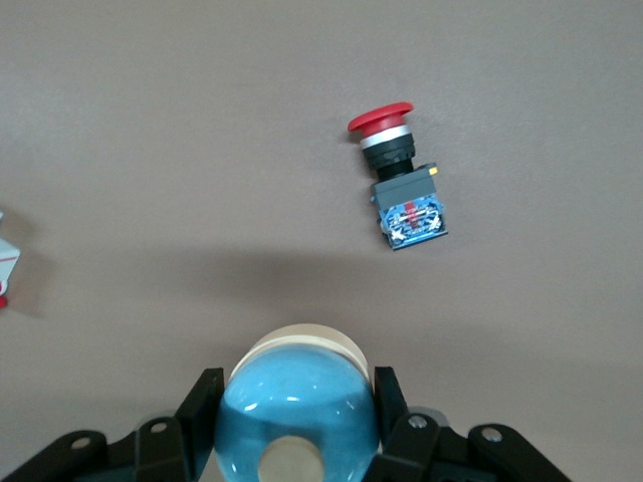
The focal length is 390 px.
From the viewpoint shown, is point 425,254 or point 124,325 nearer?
point 425,254

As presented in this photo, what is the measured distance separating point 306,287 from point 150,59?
0.575 ft

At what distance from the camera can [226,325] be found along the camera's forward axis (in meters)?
0.261

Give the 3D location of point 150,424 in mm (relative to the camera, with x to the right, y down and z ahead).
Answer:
(-50, 53, 112)

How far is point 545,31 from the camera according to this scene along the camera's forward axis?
0.223 meters

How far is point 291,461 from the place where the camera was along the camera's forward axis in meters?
0.116

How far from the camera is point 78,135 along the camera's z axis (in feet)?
0.827

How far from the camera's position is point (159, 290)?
0.261 m

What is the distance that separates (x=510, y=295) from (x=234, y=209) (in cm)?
18.3

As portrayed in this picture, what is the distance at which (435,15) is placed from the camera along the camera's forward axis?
226 millimetres

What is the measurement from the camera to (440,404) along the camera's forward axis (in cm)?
25.6

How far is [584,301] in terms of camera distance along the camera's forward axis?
0.786 feet

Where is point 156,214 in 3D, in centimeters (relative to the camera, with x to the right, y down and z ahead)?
(-11.0, -1.9, 25.5)

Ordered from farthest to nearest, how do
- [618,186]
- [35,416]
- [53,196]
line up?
1. [35,416]
2. [53,196]
3. [618,186]

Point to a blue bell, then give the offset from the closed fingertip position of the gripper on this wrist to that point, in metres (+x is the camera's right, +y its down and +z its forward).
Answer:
(299,406), offset (0.003, -0.007, -0.040)

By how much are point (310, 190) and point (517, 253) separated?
13.4cm

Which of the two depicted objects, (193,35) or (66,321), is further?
(66,321)

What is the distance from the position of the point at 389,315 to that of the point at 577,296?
0.383 feet
